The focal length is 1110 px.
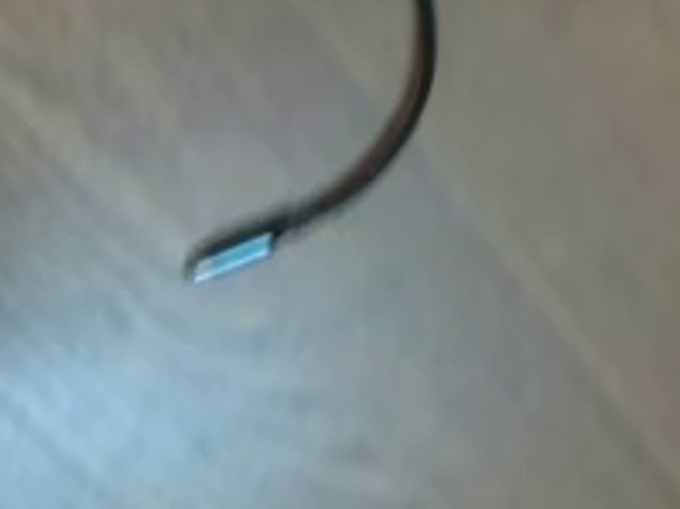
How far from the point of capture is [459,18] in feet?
1.41

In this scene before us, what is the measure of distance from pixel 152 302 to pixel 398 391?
102 mm

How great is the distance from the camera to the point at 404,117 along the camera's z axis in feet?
1.38

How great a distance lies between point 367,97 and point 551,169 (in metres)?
0.08

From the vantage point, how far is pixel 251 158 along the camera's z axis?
1.291 ft

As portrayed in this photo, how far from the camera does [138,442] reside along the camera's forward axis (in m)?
0.38

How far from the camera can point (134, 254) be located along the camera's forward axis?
37.5 centimetres

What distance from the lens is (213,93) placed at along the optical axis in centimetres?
38.8

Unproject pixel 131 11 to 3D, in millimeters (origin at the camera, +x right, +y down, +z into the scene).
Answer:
(-71, -82, 375)

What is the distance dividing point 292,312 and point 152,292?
5.3 centimetres

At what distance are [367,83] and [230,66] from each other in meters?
0.05

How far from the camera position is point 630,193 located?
0.47 m

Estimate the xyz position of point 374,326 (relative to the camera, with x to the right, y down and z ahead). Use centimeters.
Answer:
(1.1, 2.7, 41.5)

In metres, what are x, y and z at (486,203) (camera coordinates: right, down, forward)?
(0.054, -0.019, 0.436)

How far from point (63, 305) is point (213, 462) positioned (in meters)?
0.08

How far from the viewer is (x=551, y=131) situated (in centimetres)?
44.8

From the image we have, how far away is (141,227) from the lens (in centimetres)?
37.7

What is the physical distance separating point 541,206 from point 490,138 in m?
0.04
